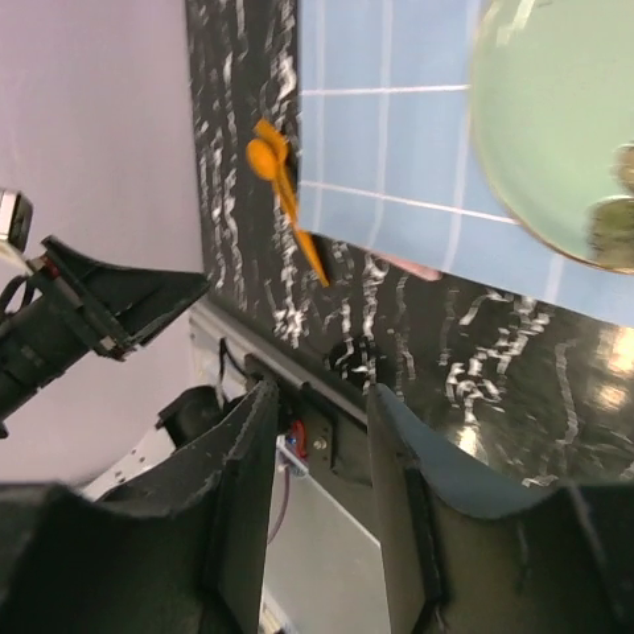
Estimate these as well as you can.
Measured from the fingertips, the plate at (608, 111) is 23 centimeters away.
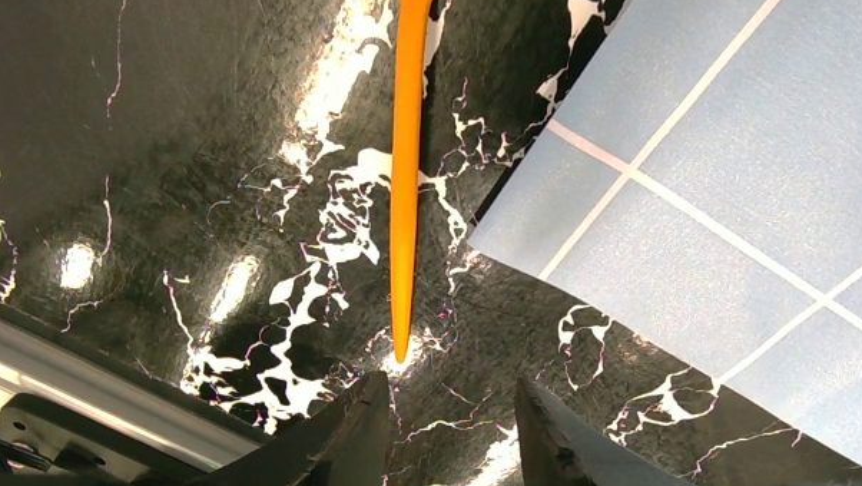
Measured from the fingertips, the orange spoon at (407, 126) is 8 centimeters away.
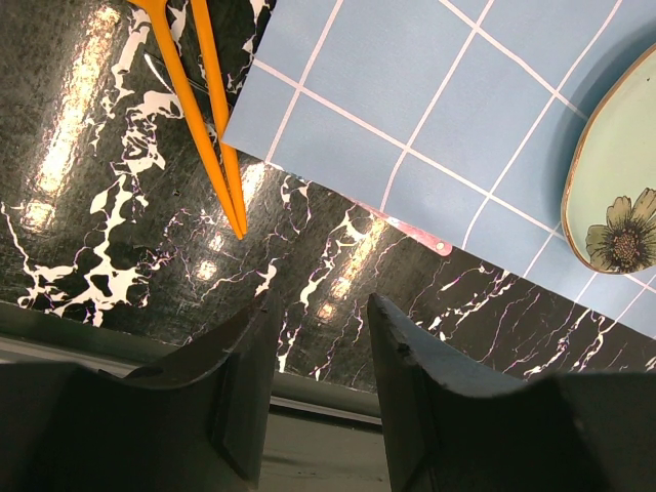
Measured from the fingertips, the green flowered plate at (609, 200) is 30 centimeters away.
